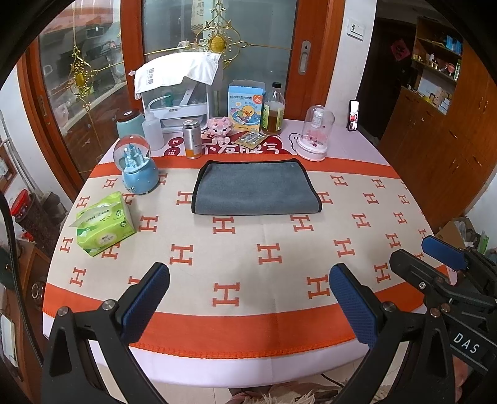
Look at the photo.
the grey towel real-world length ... 29 cm
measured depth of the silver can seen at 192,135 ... 49 cm
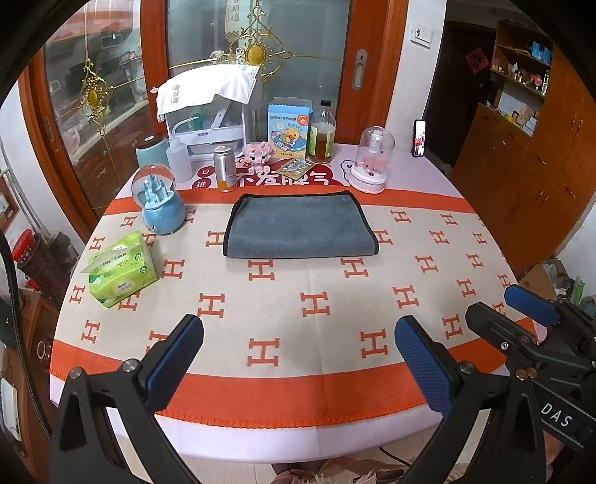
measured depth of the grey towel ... 46 cm
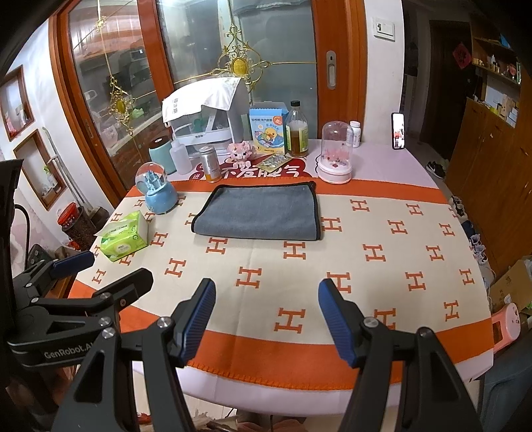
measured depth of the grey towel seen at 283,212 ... 48 cm
